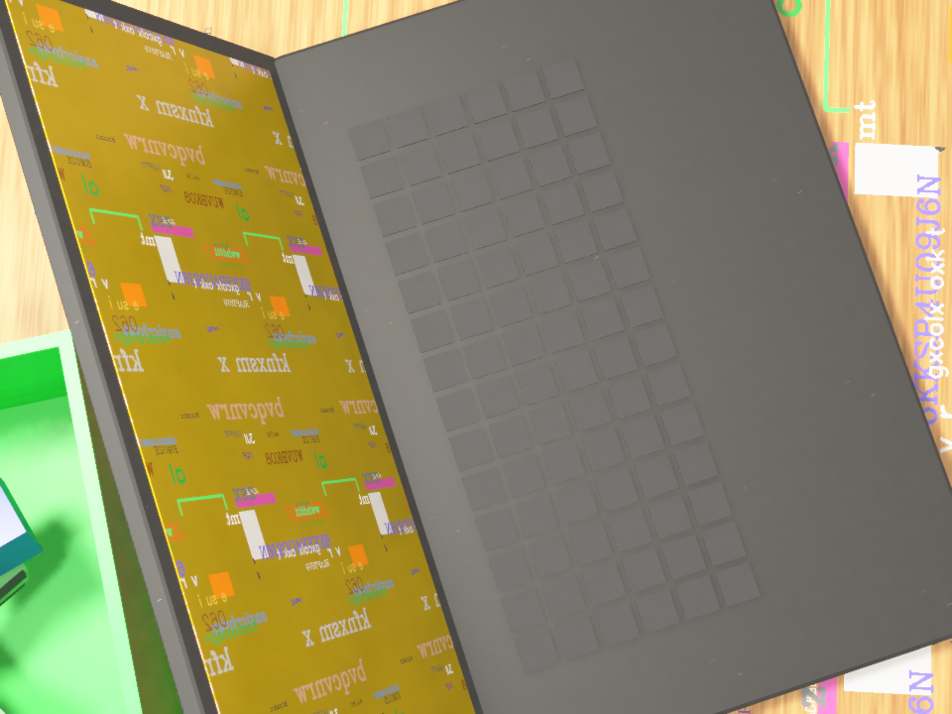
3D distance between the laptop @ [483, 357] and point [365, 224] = 0.083 meters
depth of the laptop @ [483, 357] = 0.792 meters
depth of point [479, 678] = 0.772 meters
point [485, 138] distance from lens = 0.807 meters
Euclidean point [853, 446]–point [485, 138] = 0.220 meters
